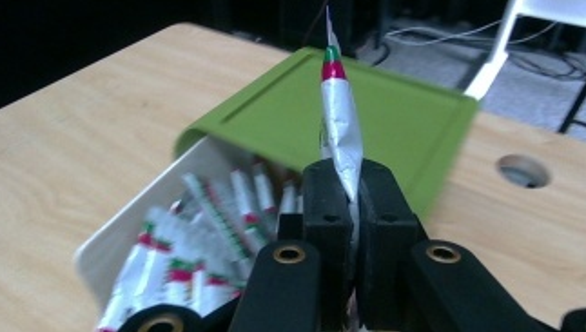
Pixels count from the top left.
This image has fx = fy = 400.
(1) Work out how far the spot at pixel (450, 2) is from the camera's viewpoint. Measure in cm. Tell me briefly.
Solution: Measured from the camera, the spot at pixel (450, 2) is 197.0 centimetres away.
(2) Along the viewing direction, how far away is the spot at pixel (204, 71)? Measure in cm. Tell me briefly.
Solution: The distance between the lens and the spot at pixel (204, 71) is 55.2 centimetres.
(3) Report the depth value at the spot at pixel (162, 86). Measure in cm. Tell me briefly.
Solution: Along the camera's viewing axis, the spot at pixel (162, 86) is 52.3 centimetres out.
